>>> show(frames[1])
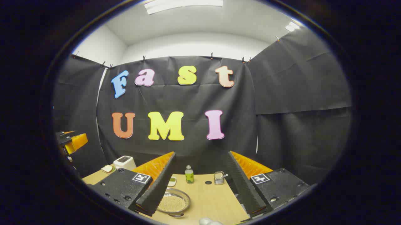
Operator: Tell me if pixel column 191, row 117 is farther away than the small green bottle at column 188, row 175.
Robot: yes
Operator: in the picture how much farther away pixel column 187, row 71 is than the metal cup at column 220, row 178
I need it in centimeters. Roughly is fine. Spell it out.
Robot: thirty-three centimetres
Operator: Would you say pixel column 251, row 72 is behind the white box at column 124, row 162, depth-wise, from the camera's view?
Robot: yes
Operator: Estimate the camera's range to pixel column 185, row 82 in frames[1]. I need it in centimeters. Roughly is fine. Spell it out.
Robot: ninety-one centimetres
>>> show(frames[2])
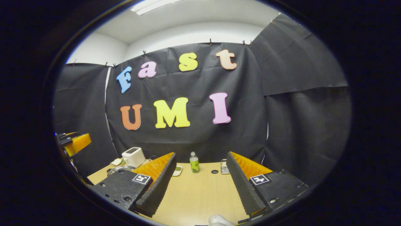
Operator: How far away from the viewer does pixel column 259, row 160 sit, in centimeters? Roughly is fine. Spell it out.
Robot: eighty-one centimetres
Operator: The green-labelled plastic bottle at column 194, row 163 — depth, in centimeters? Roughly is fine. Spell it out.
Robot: sixty-one centimetres
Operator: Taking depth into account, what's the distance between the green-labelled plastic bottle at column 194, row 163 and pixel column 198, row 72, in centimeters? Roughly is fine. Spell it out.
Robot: eighty-four centimetres
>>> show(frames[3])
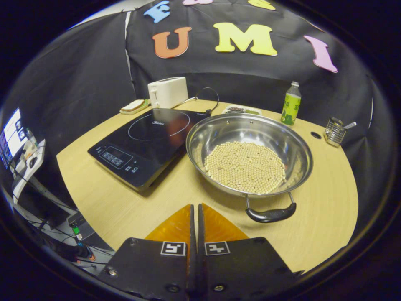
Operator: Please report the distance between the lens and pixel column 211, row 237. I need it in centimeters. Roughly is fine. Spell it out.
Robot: eight centimetres
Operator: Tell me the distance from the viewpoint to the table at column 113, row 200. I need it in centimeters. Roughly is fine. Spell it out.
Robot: twenty-two centimetres
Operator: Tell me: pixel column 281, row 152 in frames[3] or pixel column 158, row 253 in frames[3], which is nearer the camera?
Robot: pixel column 158, row 253 in frames[3]
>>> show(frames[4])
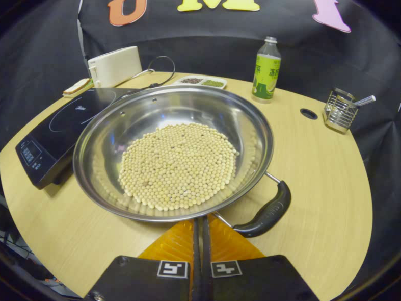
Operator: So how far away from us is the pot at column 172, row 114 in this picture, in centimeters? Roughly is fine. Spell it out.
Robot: twenty-eight centimetres
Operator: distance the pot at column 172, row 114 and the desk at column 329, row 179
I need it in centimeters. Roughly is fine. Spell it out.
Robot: thirty-one centimetres
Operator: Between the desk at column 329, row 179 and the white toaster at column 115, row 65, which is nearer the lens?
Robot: the desk
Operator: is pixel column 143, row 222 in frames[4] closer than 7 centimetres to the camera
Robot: no
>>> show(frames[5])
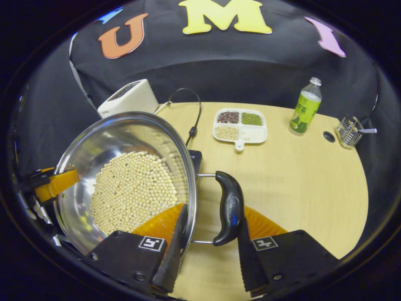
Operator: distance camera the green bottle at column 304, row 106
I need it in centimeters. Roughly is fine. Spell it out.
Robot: twenty-four centimetres
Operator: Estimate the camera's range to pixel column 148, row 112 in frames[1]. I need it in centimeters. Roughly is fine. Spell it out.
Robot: eighty-five centimetres
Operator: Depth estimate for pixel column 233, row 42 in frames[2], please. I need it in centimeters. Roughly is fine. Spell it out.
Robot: seventy-nine centimetres
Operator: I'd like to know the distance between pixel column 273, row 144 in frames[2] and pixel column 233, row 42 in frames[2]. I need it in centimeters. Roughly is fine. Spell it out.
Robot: one hundred twenty-three centimetres
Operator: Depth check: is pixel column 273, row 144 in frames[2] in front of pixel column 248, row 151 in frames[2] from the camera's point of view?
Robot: yes
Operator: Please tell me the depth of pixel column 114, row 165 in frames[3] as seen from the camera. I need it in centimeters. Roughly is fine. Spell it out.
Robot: twenty-three centimetres
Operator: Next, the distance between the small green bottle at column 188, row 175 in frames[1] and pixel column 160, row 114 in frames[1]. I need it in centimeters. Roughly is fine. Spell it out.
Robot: sixty-three centimetres
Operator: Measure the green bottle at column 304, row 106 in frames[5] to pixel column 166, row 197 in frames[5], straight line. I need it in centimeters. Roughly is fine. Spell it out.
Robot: thirty-seven centimetres
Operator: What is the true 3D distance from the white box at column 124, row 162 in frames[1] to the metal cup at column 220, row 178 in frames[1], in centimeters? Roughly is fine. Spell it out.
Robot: seventy-four centimetres
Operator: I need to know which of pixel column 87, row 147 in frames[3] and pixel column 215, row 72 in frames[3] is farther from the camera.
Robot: pixel column 215, row 72 in frames[3]
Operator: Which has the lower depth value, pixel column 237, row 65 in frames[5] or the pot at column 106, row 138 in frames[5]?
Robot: the pot at column 106, row 138 in frames[5]
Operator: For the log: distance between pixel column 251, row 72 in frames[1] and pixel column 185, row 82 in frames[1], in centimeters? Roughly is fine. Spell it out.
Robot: seventy-five centimetres
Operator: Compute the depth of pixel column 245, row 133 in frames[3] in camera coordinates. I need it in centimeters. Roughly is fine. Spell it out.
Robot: thirty-six centimetres
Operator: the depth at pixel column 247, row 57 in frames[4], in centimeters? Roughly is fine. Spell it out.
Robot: fifty-three centimetres
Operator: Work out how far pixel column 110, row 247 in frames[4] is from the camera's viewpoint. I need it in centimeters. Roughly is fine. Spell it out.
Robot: fifteen centimetres
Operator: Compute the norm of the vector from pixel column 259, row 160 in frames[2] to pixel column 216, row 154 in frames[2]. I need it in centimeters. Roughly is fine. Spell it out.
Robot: forty-eight centimetres
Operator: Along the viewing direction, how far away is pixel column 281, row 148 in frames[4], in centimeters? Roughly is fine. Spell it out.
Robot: twenty-seven centimetres
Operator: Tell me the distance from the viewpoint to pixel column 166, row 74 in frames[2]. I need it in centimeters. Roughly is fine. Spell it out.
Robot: eighty-six centimetres
